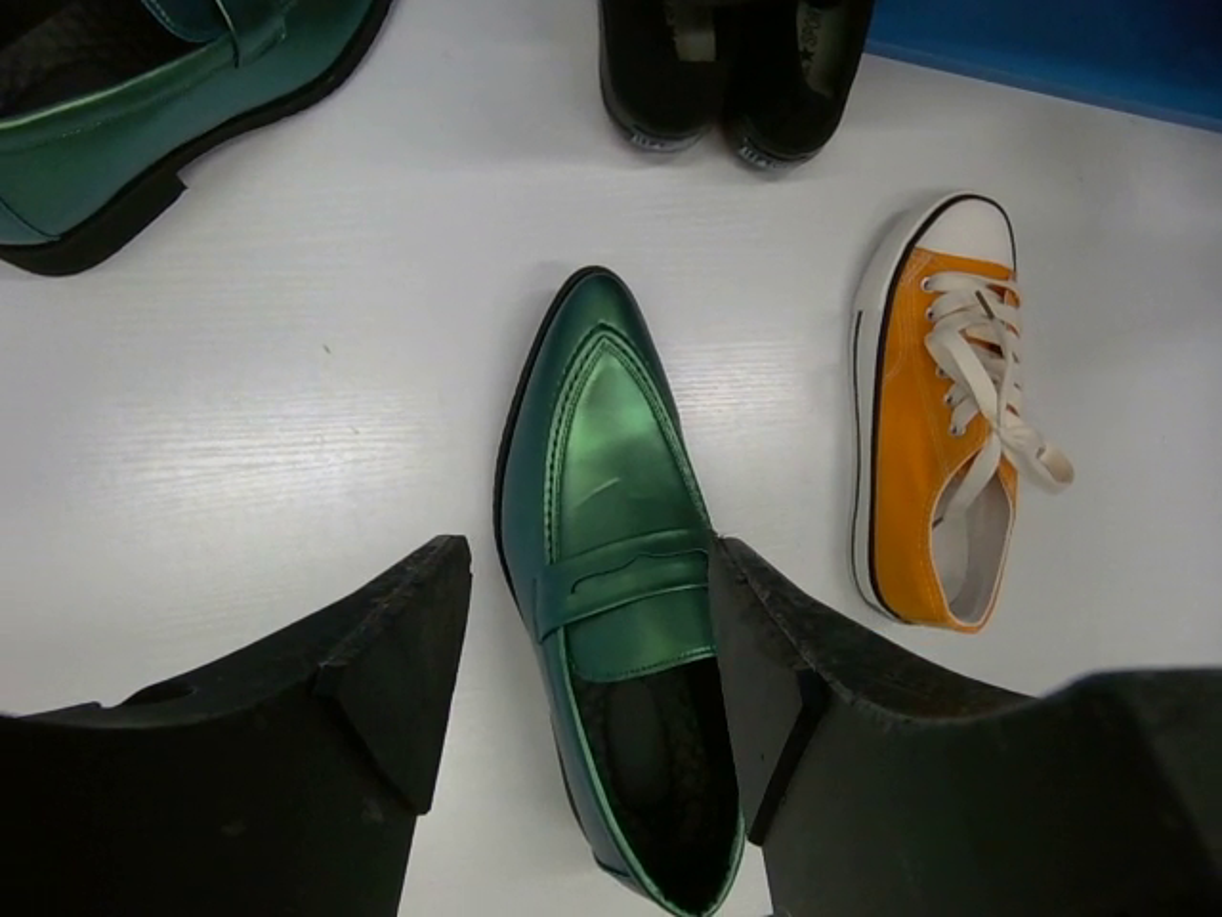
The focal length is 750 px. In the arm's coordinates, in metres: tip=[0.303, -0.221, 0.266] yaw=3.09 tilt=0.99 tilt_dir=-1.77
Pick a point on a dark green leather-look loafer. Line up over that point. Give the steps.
Dark green leather-look loafer: pixel (600, 507)
Where the gripper would land: (501, 538)
Gap right in the picture ≈ 0.043 m
Gap up in the picture ≈ 0.014 m
Picture right, in the arm's axes = (cos(yaw), sin(yaw)) = (cos(3.09), sin(3.09)) = (-0.999, 0.052)
Picture up, in the arm's axes = (-sin(yaw), cos(yaw)) = (-0.052, -0.999)
Move = gap right · picture right + gap up · picture up = 0.043 · (-0.999, 0.052) + 0.014 · (-0.052, -0.999) = (-0.044, -0.012) m
Target = tip + move = (0.303, -0.221) + (-0.044, -0.012) = (0.259, -0.233) m
Length of the move = √((-0.044)² + (-0.012)²) = 0.046 m
Lined up to begin with (within 0.02 m)? 0.046 ≥ 0.02, so no
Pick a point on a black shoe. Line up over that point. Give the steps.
Black shoe: pixel (799, 46)
Where the gripper would land: (501, 538)
Gap right in the picture ≈ 0.134 m
Gap up in the picture ≈ 0.234 m
Picture right, in the arm's axes = (cos(yaw), sin(yaw)) = (cos(3.09), sin(3.09)) = (-0.999, 0.052)
Picture up, in the arm's axes = (-sin(yaw), cos(yaw)) = (-0.052, -0.999)
Move = gap right · picture right + gap up · picture up = 0.134 · (-0.999, 0.052) + 0.234 · (-0.052, -0.999) = (-0.146, -0.227) m
Target = tip + move = (0.303, -0.221) + (-0.146, -0.227) = (0.157, -0.448) m
Length of the move = √((-0.146)² + (-0.227)²) = 0.270 m
Lined up to begin with (within 0.02 m)? 0.270 ≥ 0.02, so no
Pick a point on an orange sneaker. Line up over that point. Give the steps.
Orange sneaker: pixel (948, 444)
Where the gripper would land: (501, 538)
Gap right in the picture ≈ 0.225 m
Gap up in the picture ≈ 0.048 m
Picture right, in the arm's axes = (cos(yaw), sin(yaw)) = (cos(3.09), sin(3.09)) = (-0.999, 0.052)
Picture up, in the arm's axes = (-sin(yaw), cos(yaw)) = (-0.052, -0.999)
Move = gap right · picture right + gap up · picture up = 0.225 · (-0.999, 0.052) + 0.048 · (-0.052, -0.999) = (-0.227, -0.036) m
Target = tip + move = (0.303, -0.221) + (-0.227, -0.036) = (0.076, -0.257) m
Length of the move = √((-0.227)² + (-0.036)²) = 0.230 m
Lined up to begin with (within 0.02 m)? 0.230 ≥ 0.02, so no
